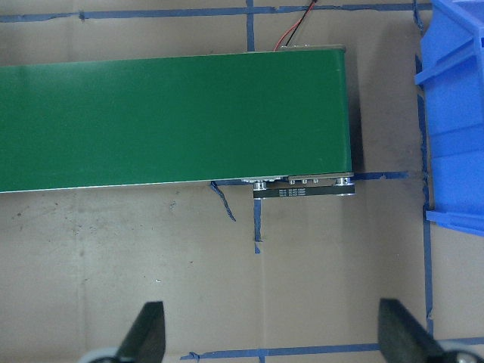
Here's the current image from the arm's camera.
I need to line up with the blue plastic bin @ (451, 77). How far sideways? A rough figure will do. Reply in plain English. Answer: 0.24m to the right to line up with the blue plastic bin.
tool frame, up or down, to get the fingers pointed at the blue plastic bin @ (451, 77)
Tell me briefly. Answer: Move up.
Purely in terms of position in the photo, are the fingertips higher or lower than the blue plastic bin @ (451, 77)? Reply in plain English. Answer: The fingertips are lower in the photo.
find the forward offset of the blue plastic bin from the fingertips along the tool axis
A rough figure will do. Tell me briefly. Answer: Close to 0.28m.
